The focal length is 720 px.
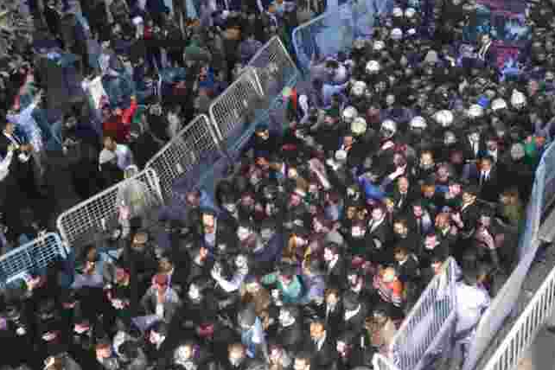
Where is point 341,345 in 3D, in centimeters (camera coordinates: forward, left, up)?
(703, -63, -157)

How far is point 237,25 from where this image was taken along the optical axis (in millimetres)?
14085

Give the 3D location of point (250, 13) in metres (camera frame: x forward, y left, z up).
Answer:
(14.61, 0.55, 3.48)

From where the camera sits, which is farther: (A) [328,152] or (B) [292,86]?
(B) [292,86]

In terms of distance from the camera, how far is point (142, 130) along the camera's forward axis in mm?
10750

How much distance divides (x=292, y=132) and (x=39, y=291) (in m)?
4.40

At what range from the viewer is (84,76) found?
1433cm

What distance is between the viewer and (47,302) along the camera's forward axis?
7669 millimetres

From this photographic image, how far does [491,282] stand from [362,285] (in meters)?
1.51

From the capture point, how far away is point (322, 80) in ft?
41.2

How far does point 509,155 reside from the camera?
31.4 ft

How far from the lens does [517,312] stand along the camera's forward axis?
333 inches

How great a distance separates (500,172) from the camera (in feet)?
31.2

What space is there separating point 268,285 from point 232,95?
4.57 m

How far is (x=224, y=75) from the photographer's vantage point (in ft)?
43.0

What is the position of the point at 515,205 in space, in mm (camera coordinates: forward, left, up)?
(8840, -2953, -252)

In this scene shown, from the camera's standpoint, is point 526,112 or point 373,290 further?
point 526,112

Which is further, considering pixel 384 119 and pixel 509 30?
pixel 509 30

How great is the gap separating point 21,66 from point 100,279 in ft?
18.8

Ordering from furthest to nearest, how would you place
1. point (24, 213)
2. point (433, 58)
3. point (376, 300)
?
point (433, 58) > point (24, 213) > point (376, 300)

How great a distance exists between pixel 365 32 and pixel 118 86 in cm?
599

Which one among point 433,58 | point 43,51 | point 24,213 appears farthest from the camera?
point 43,51

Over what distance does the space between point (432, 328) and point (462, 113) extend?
4080 millimetres
